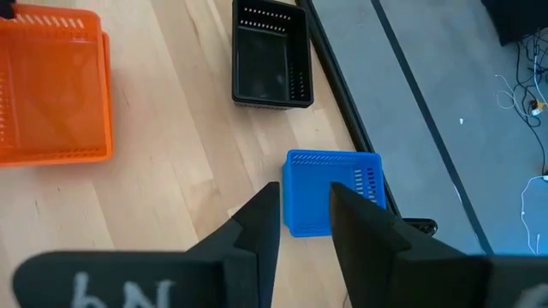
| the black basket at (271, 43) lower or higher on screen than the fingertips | higher |
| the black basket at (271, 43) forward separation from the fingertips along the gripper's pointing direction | 15.1in |
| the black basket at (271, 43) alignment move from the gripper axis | 0.7in left, 2.6in up |
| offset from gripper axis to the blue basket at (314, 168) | 2.0in right, 4.6in down |
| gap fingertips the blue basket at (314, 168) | 12.8in |
